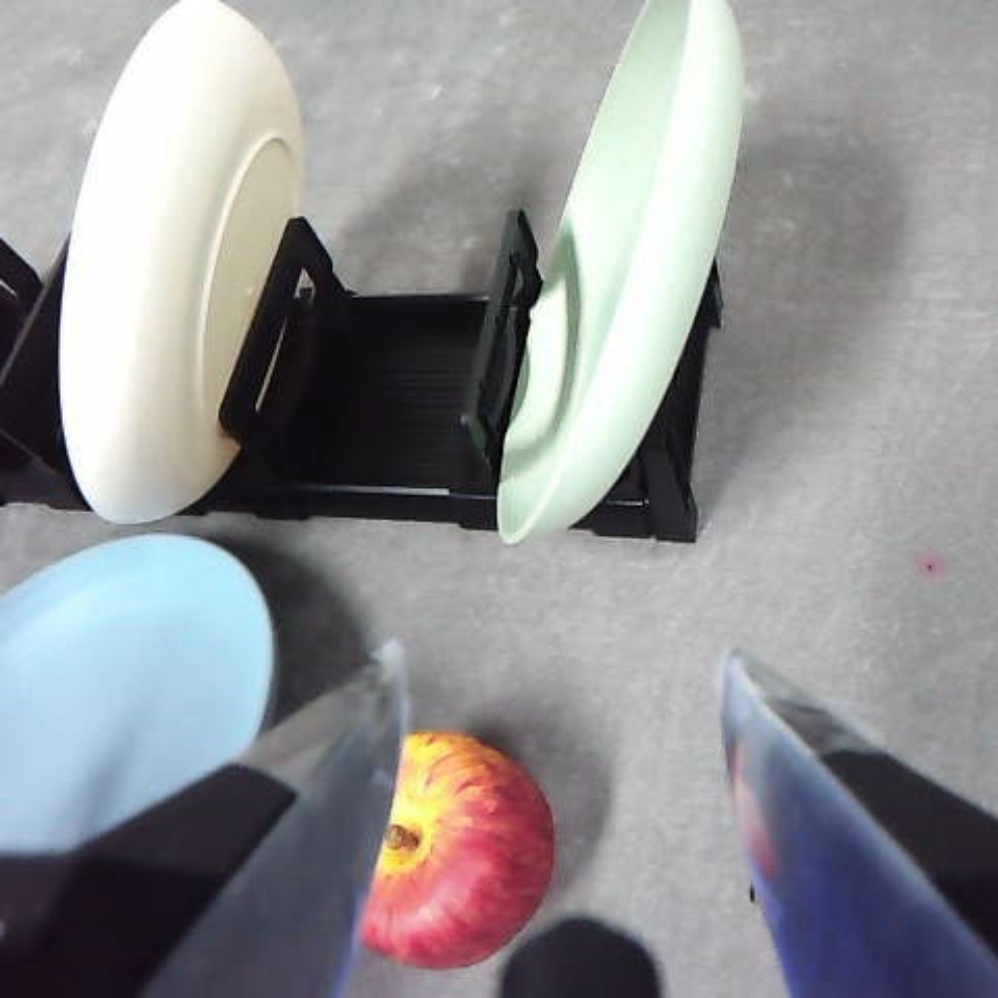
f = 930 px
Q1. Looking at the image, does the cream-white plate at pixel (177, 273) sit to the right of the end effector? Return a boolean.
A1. false

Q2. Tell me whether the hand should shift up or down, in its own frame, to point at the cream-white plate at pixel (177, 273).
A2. up

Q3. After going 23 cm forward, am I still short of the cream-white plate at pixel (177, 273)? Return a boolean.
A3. false

